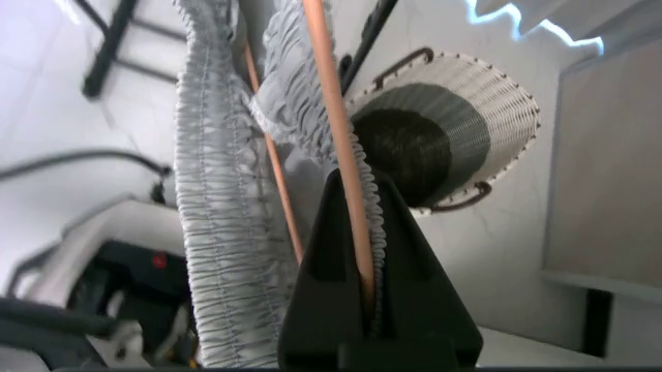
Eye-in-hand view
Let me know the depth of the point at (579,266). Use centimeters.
107.8 centimeters.

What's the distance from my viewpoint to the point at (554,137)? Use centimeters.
126.4 centimeters.

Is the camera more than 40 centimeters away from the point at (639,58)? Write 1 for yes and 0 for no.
1

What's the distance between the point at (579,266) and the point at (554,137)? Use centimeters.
48.6 centimeters.

